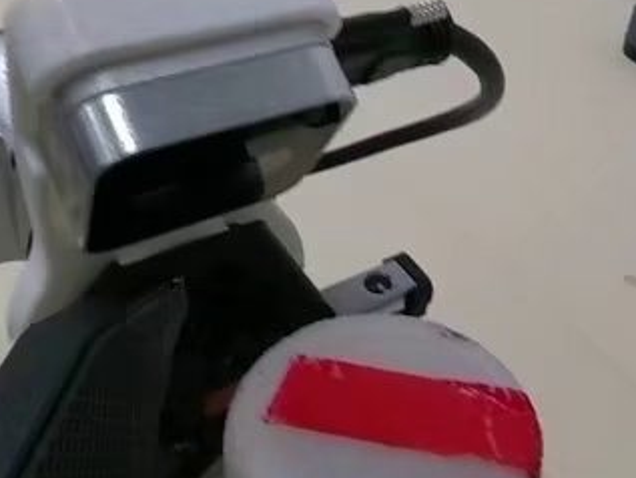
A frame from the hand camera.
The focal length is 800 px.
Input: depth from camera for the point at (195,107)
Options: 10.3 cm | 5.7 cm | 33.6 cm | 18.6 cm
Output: 10.3 cm
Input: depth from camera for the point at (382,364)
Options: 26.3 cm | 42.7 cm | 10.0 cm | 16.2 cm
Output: 10.0 cm
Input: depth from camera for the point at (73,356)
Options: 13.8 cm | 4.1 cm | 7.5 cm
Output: 7.5 cm
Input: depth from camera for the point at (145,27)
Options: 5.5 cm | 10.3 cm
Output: 10.3 cm
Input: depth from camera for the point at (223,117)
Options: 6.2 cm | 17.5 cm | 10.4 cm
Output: 10.4 cm
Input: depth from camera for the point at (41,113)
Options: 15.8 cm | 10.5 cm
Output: 10.5 cm
